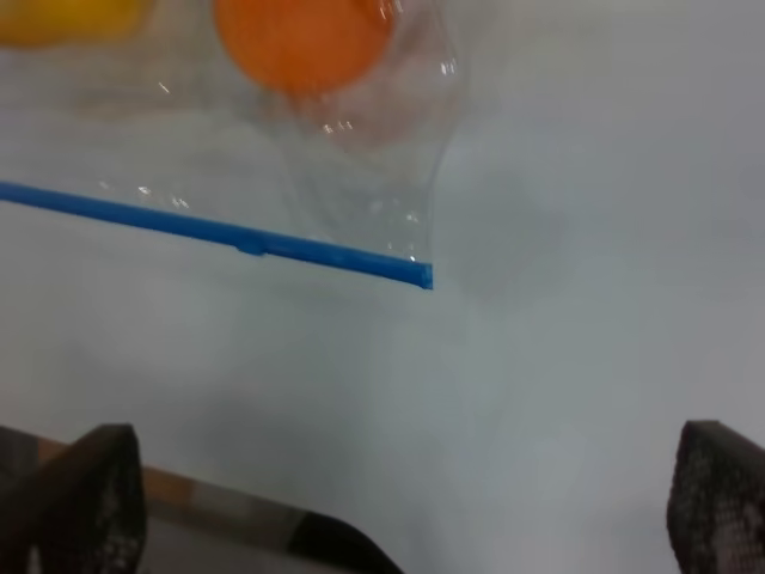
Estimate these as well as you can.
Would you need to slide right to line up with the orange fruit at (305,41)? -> no
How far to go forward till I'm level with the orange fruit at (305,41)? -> I'd say 9.7 in.
